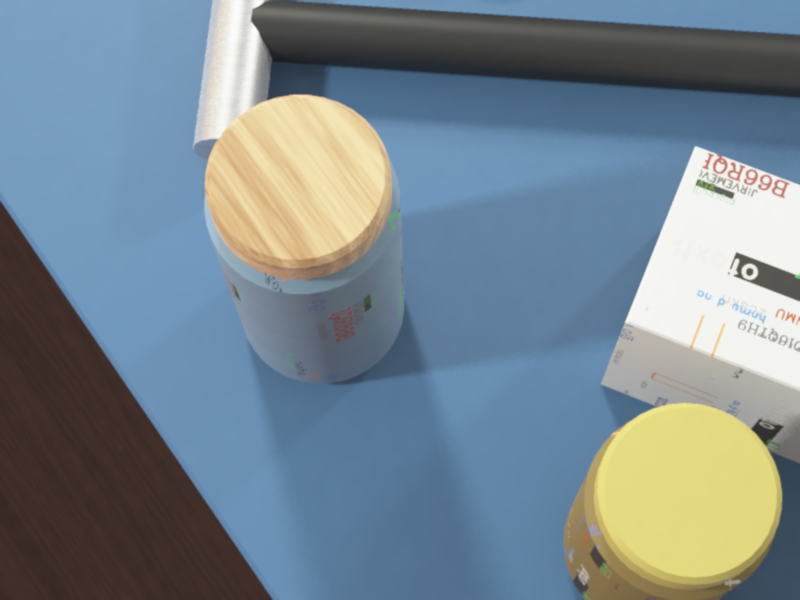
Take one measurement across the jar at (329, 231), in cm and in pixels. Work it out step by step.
Real span ~ 6.1 cm
Edges: (223, 270), (400, 206)
Span in pixels = sqrt((400 - 223)**2 + (270 - 206)**2) = 188 px
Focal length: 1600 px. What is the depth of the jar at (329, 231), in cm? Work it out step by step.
Depth = focal length * real span / span in pixels = 1600 * 6.1 / 188 = 51.9 cm
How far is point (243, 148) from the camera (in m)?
0.50
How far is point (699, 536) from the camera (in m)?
0.49
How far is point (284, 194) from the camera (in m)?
0.50
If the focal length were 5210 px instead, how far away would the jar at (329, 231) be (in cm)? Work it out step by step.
Depth = focal length * real span / span in pixels = 5210 * 6.1 / 188 = 169.0 cm
